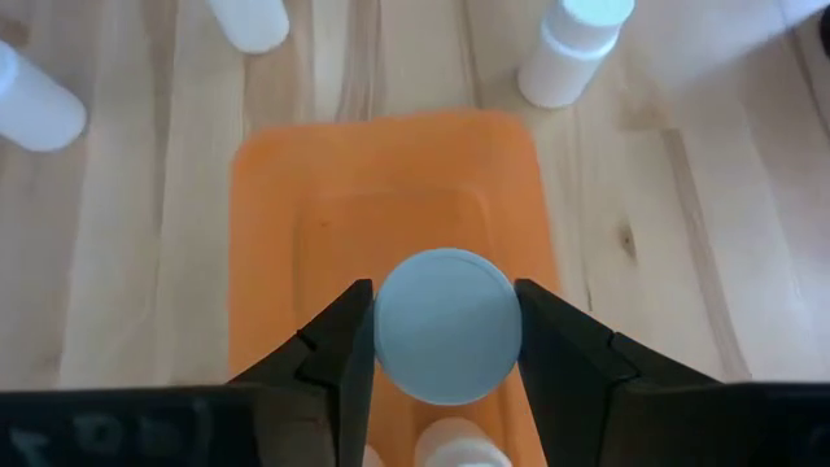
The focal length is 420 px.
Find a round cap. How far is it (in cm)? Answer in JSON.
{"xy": [448, 315], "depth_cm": 9.8}
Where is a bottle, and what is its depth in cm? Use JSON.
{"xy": [584, 21], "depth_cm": 19.2}
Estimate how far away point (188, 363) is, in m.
0.21
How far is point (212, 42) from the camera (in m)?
0.27
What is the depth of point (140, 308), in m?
0.22
